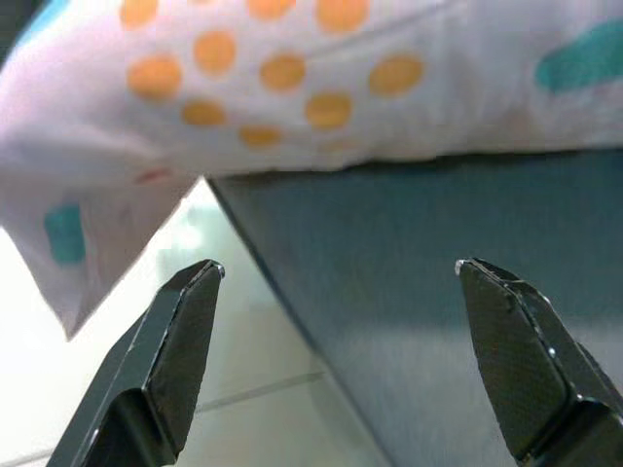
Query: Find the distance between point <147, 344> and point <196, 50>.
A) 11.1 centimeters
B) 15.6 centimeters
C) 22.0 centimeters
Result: A)
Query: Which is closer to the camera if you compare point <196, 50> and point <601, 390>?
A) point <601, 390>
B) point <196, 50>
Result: A)
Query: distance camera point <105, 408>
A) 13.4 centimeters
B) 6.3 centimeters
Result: B)
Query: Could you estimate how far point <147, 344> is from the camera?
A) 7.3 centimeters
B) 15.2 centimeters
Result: A)
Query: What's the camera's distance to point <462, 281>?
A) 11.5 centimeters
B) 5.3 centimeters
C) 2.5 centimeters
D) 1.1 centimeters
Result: A)
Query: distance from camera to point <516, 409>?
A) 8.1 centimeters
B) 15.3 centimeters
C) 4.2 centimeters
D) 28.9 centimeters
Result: A)
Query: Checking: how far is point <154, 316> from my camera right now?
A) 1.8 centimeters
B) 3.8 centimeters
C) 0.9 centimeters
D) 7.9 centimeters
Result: D)
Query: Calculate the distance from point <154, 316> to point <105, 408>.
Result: 2.0 centimeters
